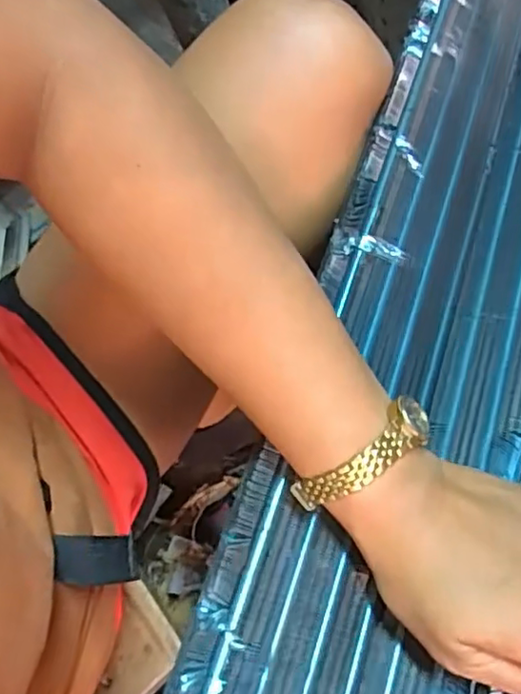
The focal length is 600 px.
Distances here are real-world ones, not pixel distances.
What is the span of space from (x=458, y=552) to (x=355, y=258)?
157 mm

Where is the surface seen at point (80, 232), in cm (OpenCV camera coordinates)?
(-6.6, -4.6, 25.0)

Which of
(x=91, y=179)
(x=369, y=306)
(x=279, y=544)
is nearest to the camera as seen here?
(x=91, y=179)

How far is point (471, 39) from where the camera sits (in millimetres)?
380

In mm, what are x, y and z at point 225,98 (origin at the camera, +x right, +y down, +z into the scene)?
(-14, -134, 325)

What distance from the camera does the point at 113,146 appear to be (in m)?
0.224

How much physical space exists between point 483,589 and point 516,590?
0.043 ft

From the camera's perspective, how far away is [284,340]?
0.243m

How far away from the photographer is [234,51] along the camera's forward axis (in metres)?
0.320

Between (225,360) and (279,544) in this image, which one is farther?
(279,544)

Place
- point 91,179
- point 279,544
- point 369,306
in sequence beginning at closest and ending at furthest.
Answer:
point 91,179 → point 279,544 → point 369,306

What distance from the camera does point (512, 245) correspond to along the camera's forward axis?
1.116 ft

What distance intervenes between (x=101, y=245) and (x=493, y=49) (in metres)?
0.310

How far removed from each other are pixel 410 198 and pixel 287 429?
169 mm

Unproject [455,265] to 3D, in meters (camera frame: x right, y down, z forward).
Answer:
(0.119, -0.049, 0.341)

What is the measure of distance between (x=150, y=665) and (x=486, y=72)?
0.508 meters

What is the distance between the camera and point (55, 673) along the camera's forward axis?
0.320 metres

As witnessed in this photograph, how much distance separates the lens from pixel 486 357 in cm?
31.7

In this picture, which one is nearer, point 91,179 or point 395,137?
point 91,179

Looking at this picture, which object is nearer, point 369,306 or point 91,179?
point 91,179

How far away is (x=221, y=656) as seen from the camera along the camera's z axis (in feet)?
0.858

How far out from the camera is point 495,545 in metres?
0.243

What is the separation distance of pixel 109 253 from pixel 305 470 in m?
0.120
